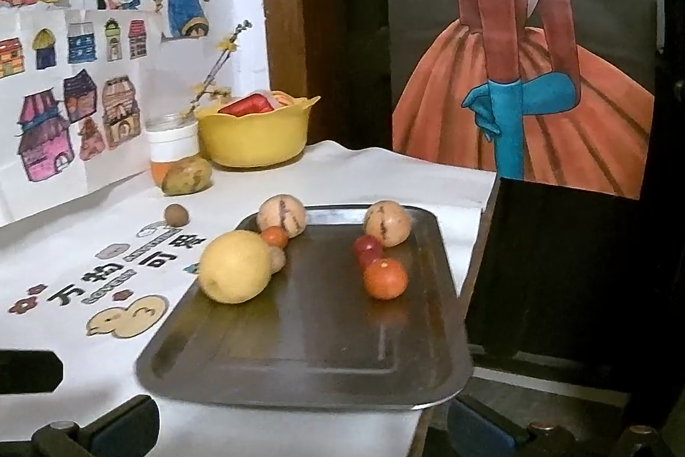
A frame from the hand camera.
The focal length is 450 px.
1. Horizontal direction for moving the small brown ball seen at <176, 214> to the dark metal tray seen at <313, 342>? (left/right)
right
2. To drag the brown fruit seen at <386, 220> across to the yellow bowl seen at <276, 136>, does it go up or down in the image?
up
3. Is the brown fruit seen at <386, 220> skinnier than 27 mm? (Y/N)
N
